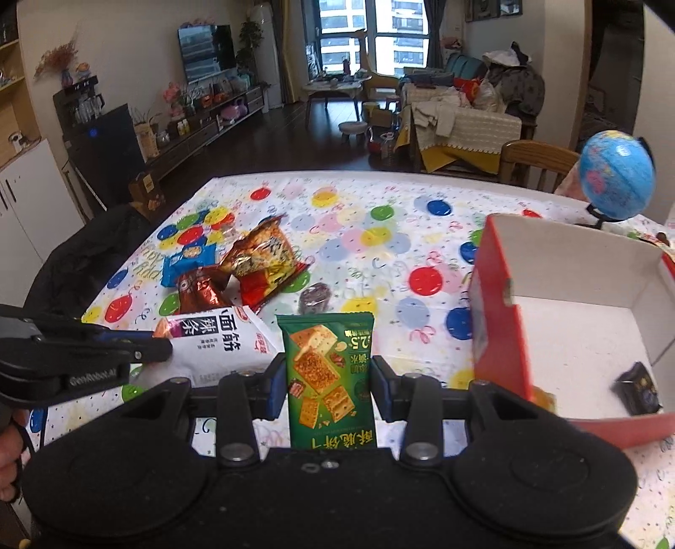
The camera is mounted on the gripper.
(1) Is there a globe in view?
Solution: Yes, a blue one.
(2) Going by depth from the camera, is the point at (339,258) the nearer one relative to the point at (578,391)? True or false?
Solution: false
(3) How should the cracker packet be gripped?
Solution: Gently, to avoid crushing the crackers.
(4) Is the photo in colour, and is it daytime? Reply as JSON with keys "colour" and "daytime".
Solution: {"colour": true, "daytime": true}
